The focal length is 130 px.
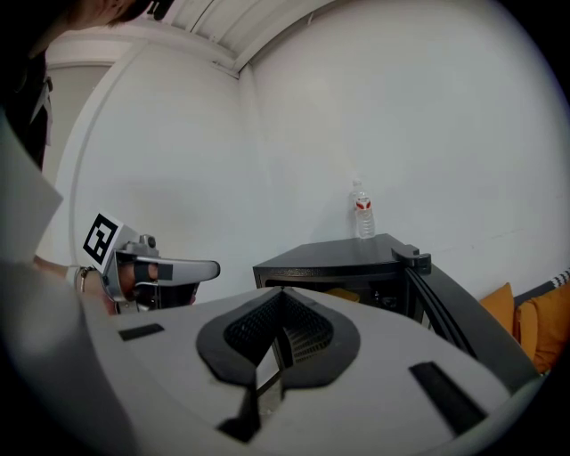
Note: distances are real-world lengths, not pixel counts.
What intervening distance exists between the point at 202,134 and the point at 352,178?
86.1 cm

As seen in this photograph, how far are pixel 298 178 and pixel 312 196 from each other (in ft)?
0.406

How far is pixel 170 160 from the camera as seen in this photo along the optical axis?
0.499 metres

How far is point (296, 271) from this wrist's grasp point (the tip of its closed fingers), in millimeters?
197

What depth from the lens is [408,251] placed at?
183mm

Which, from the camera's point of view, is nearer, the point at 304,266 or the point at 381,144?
the point at 304,266

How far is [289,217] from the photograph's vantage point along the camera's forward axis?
0.735 metres

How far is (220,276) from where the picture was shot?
2.002ft

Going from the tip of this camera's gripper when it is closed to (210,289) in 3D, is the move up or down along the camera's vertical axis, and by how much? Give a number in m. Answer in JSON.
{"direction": "down", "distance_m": 0.260}

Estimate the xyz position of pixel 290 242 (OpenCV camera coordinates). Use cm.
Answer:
(3.3, 10.1, 74.3)

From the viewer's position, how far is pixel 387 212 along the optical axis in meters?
0.462

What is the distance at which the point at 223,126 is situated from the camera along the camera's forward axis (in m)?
0.757

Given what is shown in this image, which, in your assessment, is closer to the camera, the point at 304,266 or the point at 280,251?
the point at 304,266

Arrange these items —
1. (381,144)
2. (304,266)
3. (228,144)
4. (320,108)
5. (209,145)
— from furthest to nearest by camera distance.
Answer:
(228,144)
(209,145)
(320,108)
(381,144)
(304,266)

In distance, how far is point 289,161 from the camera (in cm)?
70.6

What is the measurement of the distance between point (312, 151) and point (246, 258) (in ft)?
2.242

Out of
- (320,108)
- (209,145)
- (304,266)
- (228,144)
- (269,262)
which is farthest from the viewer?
(228,144)

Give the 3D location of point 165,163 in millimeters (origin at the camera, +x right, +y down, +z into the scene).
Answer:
(-569, -291, 479)

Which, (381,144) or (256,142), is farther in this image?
(256,142)

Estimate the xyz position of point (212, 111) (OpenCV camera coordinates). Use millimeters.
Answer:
(-501, -781, 696)

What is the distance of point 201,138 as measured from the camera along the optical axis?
24.93 inches

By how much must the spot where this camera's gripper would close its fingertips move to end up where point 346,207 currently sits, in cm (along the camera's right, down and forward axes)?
(27.9, -12.8, 45.8)

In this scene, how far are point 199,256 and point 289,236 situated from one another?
470mm

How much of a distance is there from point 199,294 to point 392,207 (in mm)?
911

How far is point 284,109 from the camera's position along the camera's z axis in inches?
27.21

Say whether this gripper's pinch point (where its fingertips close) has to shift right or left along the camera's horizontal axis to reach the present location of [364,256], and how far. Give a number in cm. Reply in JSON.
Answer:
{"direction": "right", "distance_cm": 18.1}

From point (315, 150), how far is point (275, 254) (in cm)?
62.2
